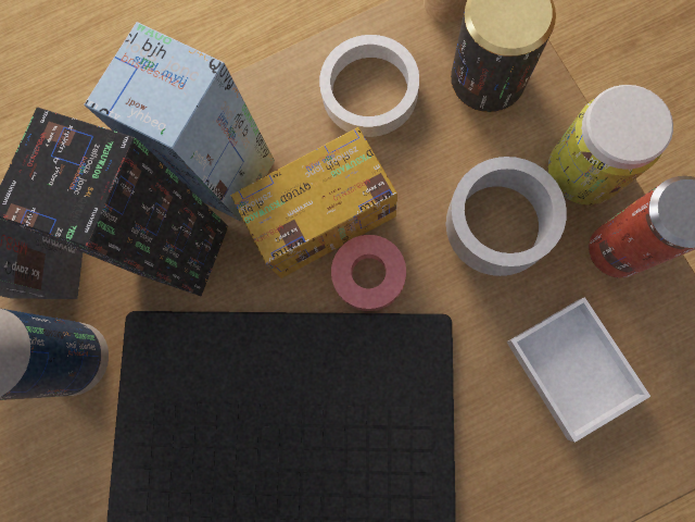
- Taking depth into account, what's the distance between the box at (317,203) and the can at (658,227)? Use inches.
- about 10.2 in
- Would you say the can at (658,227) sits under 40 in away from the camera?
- yes
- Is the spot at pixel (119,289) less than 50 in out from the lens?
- yes
